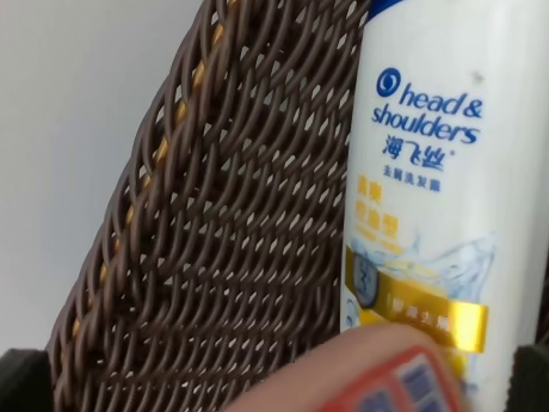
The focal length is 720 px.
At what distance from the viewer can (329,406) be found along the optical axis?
0.545 feet

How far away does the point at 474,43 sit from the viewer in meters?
0.17

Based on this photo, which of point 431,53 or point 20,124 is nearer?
point 431,53

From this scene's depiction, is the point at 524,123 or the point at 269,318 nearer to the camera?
the point at 524,123

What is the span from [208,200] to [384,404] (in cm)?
7.5

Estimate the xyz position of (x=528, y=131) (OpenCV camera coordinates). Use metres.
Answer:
(0.059, -0.017, 0.172)

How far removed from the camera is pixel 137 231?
0.653 feet

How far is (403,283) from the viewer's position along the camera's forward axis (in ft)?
0.64

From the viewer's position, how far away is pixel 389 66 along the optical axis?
187 mm

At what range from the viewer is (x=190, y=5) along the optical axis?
0.25 meters

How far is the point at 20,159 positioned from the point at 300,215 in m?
0.10

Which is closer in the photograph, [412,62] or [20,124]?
[412,62]

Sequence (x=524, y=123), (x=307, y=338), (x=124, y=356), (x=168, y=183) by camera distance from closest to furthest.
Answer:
(x=524, y=123) → (x=168, y=183) → (x=124, y=356) → (x=307, y=338)

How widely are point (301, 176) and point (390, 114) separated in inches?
1.67

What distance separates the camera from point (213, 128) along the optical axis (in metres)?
0.20

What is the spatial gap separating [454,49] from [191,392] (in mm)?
146

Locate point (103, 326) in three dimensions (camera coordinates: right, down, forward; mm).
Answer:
(-50, 35, 213)

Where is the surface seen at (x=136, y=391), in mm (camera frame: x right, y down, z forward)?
(-45, 60, 236)

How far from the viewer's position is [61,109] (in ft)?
0.80

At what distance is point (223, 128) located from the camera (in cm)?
19.8

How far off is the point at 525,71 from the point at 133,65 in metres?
0.14

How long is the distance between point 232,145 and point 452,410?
89 mm

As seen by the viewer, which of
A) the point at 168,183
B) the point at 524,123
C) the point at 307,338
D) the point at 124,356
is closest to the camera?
the point at 524,123
